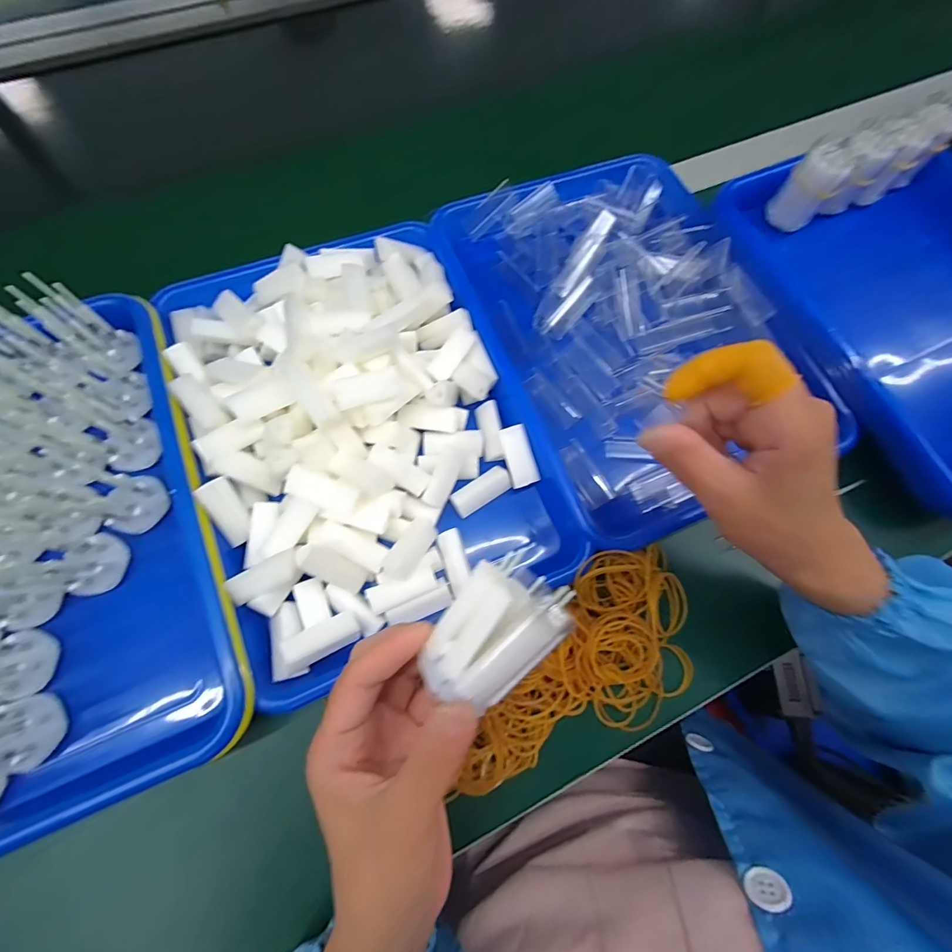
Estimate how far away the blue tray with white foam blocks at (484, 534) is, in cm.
31.4
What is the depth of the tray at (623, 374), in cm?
36.2
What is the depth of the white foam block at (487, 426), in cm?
33.2
